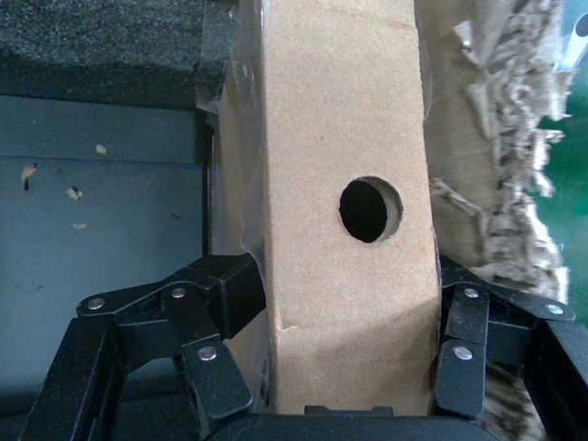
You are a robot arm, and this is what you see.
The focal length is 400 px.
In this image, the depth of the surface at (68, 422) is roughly 7.4 cm.
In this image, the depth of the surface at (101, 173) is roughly 27.9 cm.
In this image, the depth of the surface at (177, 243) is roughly 29.5 cm.
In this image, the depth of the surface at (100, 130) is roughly 27.4 cm.
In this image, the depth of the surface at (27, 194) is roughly 26.7 cm.
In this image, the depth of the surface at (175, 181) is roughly 29.4 cm.
